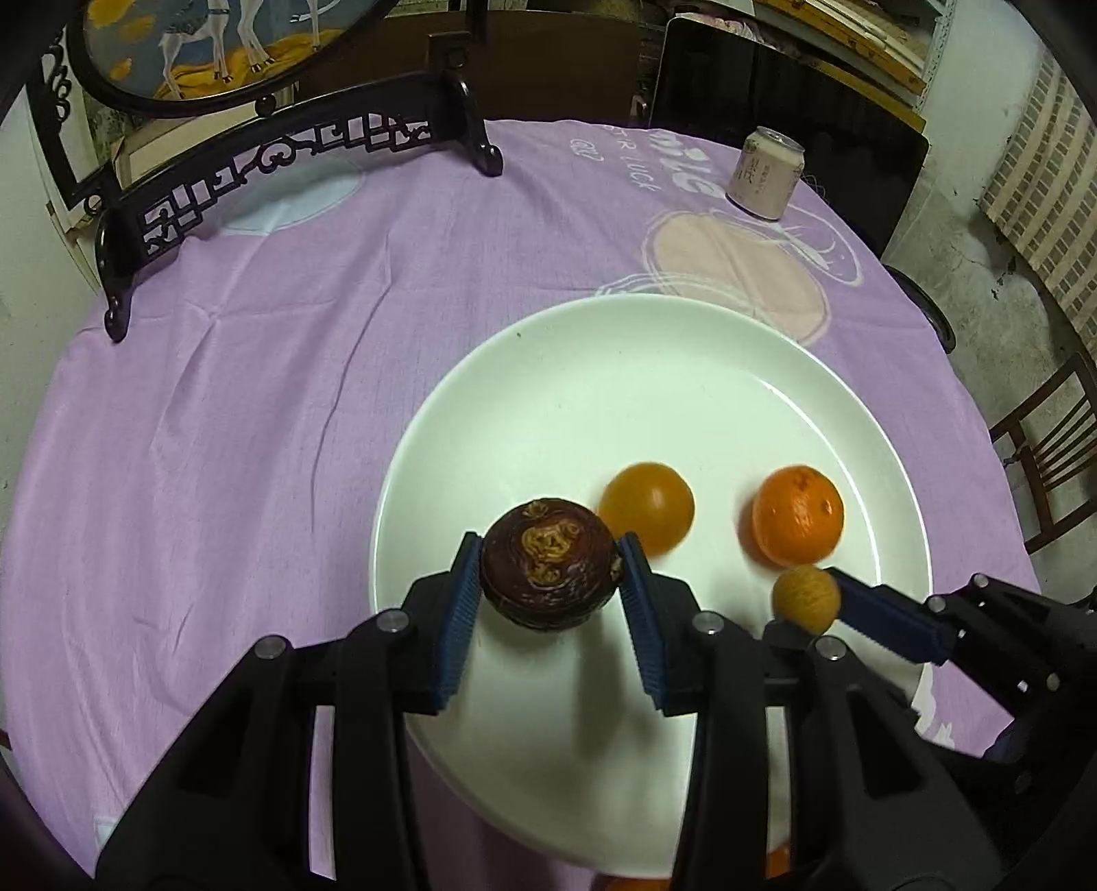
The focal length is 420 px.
Moving a pointer leftward across the image, is the dark wrinkled fruit near (x=550, y=561) reached after the smooth orange near (x=797, y=515)?
Yes
After turning the printed photo 180 degrees, which side of the dark wrinkled fruit near (x=550, y=561) is the smooth orange near (x=797, y=515) on, left or right?
Left
